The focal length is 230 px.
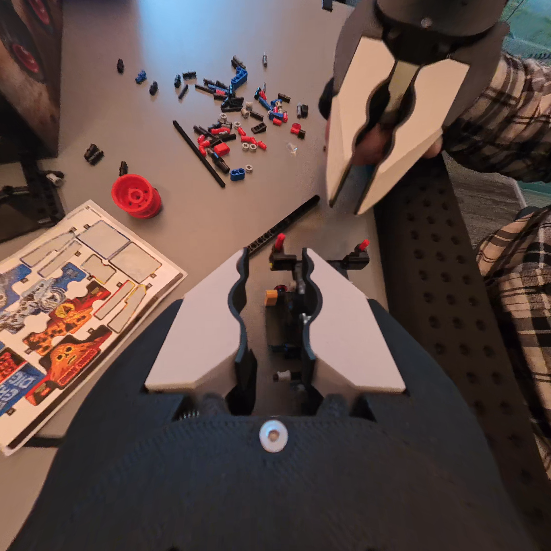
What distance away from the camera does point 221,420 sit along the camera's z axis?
5.2 centimetres

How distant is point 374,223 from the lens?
0.252m

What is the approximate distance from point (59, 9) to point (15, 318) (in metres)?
0.358

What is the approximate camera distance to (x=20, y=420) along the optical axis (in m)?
0.139

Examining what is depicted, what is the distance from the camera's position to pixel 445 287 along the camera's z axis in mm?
213

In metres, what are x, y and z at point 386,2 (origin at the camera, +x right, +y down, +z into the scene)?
(0.067, -0.164, 0.139)

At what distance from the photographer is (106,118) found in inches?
9.15

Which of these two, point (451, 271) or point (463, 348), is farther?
point (451, 271)

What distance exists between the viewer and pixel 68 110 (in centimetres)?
22.7

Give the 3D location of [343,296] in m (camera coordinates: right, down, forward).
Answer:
(0.028, 0.009, 0.094)

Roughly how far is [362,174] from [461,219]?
0.117 m

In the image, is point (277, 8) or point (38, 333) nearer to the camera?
point (38, 333)

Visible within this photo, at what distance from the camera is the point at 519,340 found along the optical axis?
199 mm

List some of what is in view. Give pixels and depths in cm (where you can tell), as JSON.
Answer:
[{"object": "table", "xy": [178, 36], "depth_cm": 29.9}, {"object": "model", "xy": [286, 313]}]

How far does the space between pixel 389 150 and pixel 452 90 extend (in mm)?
47

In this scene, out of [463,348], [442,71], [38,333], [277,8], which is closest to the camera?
[442,71]

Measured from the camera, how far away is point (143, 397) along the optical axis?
60mm

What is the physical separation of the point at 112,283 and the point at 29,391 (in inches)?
3.15
